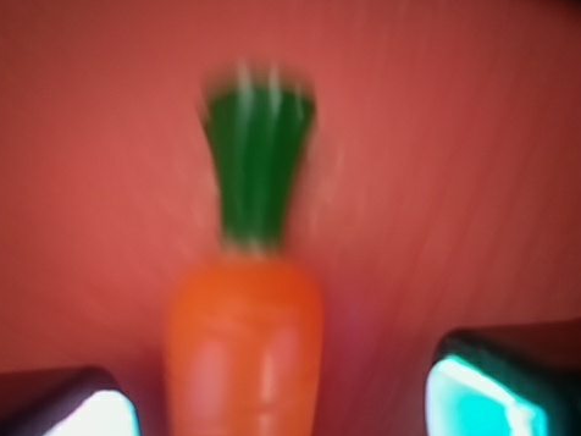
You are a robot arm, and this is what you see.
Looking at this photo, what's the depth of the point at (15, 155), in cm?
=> 10.0
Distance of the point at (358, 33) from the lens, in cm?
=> 10.2
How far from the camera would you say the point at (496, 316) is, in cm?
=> 9.5
